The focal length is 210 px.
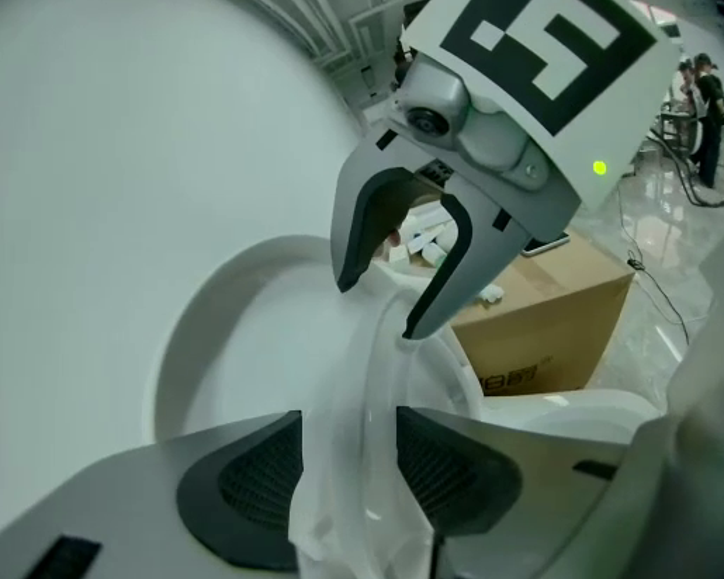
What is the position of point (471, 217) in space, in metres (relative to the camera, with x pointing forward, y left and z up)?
(0.096, -0.053, 0.036)

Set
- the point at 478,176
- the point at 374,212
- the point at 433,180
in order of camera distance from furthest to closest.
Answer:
the point at 374,212 > the point at 433,180 > the point at 478,176

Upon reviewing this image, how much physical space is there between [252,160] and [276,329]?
1.490 feet

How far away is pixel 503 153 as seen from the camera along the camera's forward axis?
0.07 m

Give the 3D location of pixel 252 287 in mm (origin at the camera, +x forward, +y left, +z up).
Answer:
(145, 81, 2)

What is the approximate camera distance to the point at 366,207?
4.86 inches

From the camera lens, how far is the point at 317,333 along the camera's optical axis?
18.3cm

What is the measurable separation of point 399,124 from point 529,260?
56.7cm

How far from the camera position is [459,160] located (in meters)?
0.09

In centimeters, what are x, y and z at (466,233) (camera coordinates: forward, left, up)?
(10.3, -5.3, 2.9)

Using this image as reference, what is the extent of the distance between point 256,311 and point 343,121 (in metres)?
2.10

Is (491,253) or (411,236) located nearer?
(491,253)

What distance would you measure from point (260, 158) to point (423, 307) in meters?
0.54

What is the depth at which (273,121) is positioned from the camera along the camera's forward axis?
0.56 m

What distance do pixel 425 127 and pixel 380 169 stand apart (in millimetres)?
37

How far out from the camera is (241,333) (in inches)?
5.10

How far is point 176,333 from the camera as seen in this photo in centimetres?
8.4

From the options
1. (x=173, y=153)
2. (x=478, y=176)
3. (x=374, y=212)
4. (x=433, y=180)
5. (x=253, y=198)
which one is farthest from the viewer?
(x=253, y=198)

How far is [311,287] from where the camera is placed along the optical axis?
19.7 cm

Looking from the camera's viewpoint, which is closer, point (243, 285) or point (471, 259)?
point (471, 259)

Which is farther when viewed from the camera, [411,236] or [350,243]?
[411,236]

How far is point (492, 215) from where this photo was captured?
9.1 centimetres

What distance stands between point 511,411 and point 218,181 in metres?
0.76
